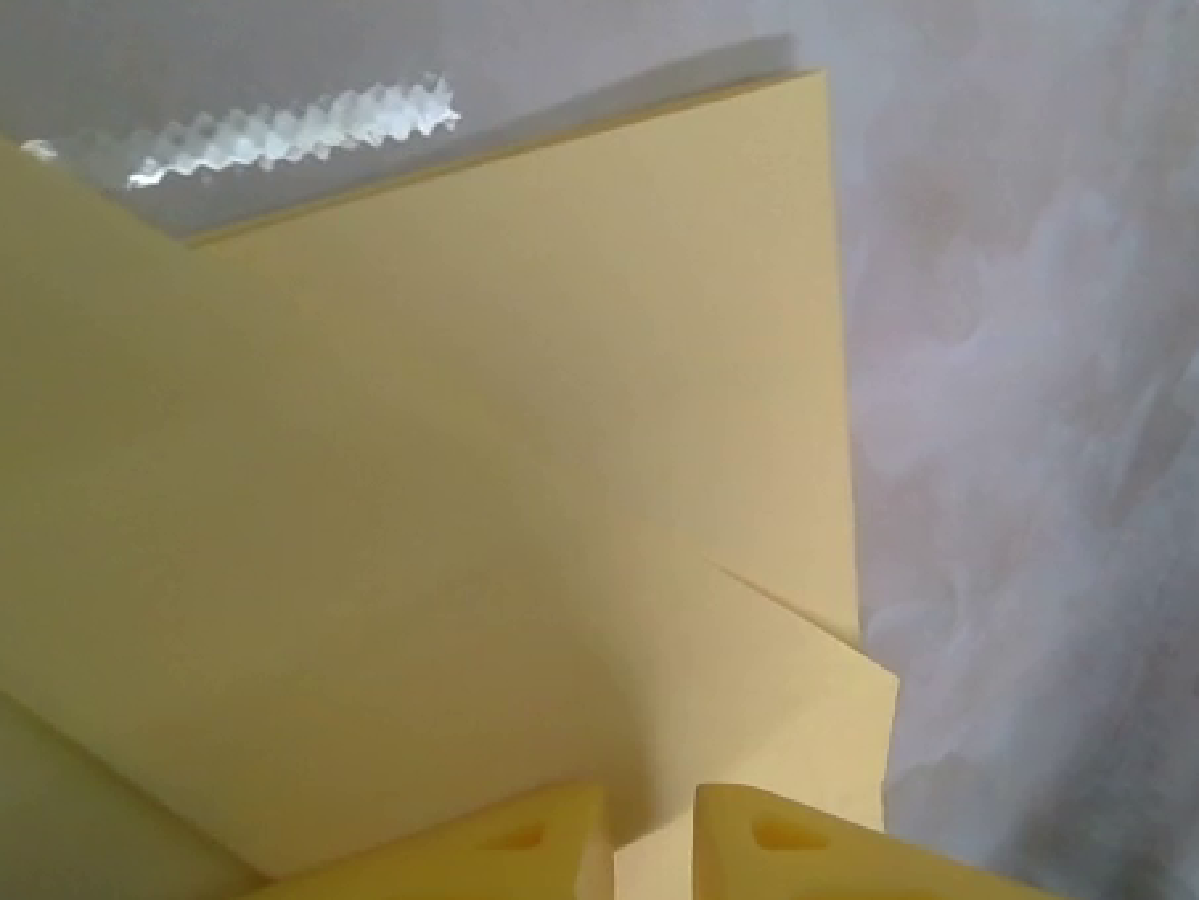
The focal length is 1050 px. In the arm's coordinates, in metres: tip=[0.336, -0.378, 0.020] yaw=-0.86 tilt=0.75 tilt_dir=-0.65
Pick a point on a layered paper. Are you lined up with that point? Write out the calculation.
Layered paper: pixel (416, 467)
Where the gripper would land if lowered straight down: (628, 817)
Offset right in the picture ≈ -0.018 m
Offset up in the picture ≈ 0.038 m
Picture right, in the arm's axes = (cos(yaw), sin(yaw)) = (cos(-0.86), sin(-0.86)) = (0.652, -0.758)
Picture up, in the arm's axes = (-sin(yaw), cos(yaw)) = (0.758, 0.652)
Move = offset right × picture right + offset up × picture up = -0.018 × (0.652, -0.758) + 0.038 × (0.758, 0.652) = (0.017, 0.038) m
Goal = tip + move = (0.336, -0.378) + (0.017, 0.038) = (0.353, -0.340) m
Length of the move = √(0.017² + 0.038²) = 0.042 m
Lined up (within 0.02 m)? 0.042 ≥ 0.02, so no
